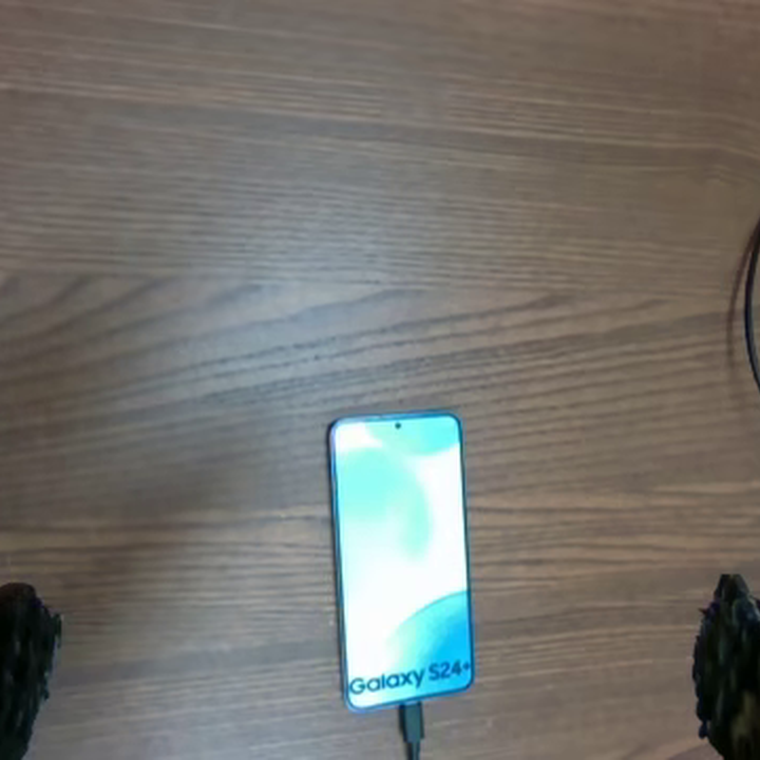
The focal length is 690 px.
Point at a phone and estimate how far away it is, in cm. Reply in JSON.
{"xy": [397, 484], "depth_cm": 37.5}
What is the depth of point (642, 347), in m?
0.434
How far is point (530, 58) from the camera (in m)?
0.414
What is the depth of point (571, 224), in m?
0.420
